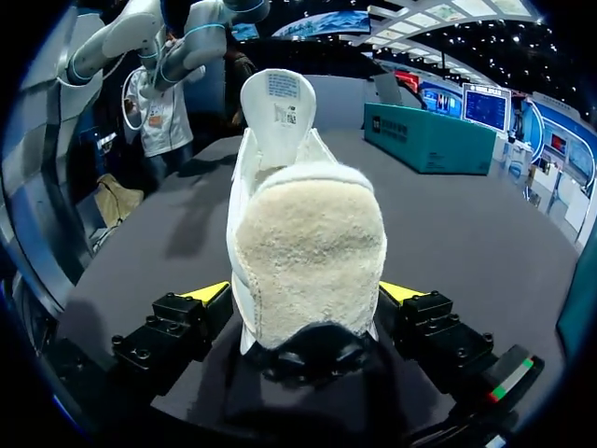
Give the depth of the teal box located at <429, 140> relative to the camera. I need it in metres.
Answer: 0.335 metres
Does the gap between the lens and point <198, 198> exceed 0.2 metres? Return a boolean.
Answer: True
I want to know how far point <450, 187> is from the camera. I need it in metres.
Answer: 0.320 metres
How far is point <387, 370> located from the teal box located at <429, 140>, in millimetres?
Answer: 414 millimetres
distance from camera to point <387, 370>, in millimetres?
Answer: 93 millimetres
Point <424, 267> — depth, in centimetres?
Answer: 16.7 centimetres
